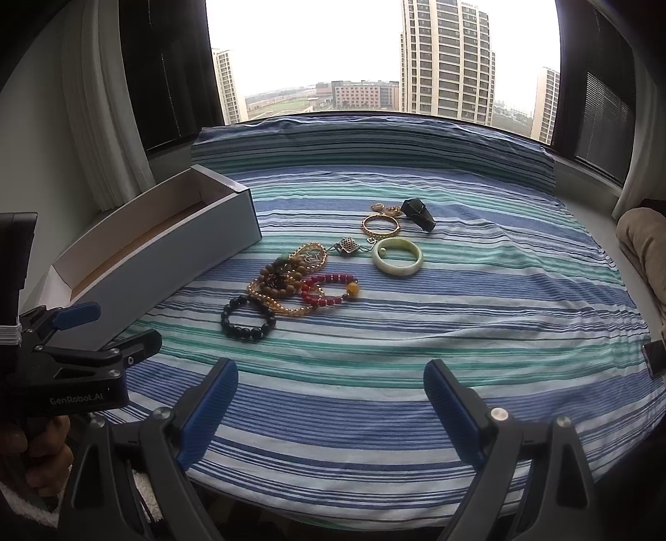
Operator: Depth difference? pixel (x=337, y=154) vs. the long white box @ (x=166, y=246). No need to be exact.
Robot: 0.34 m.
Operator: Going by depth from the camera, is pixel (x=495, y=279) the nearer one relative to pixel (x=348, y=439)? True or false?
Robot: False
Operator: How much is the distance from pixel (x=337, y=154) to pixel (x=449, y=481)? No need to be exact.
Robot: Approximately 0.75 m.
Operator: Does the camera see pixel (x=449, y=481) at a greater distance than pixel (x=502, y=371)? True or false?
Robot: False
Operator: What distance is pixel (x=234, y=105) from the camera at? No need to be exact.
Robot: Its depth is about 0.72 m.
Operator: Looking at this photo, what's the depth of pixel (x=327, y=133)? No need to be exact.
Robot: 0.62 m.
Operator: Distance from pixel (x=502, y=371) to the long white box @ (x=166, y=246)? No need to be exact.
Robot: Straight line: 0.47 m.
